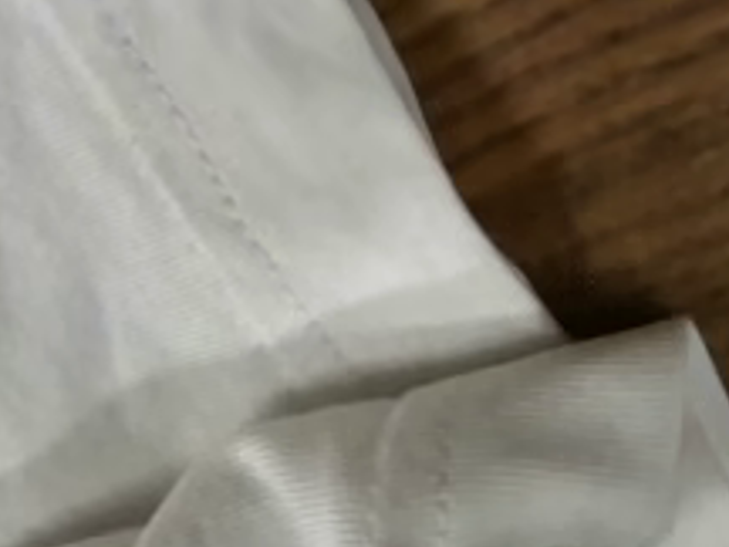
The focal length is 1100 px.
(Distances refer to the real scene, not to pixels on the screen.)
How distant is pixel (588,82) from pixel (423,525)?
About 41 millimeters.

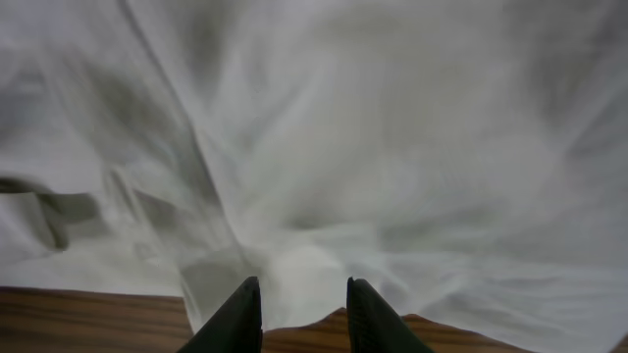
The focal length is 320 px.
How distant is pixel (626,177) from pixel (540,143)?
About 33 millimeters.

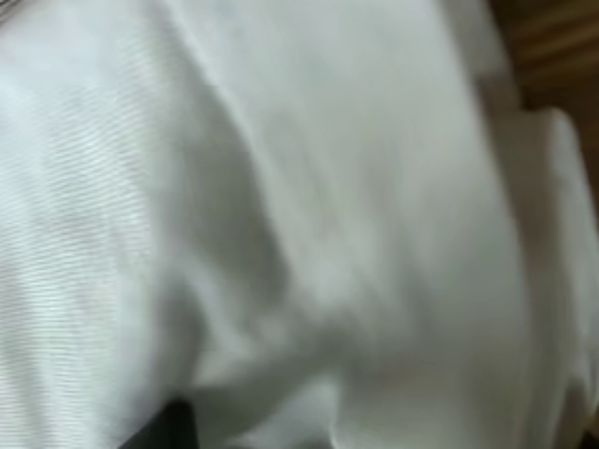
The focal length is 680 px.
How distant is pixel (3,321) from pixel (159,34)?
About 61 millimeters.

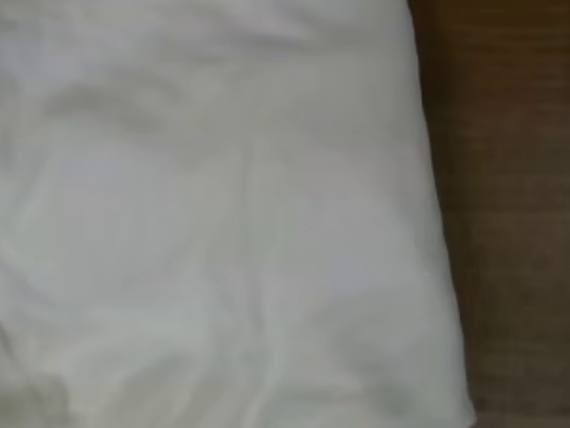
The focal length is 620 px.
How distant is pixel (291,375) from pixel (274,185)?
About 65 millimeters.

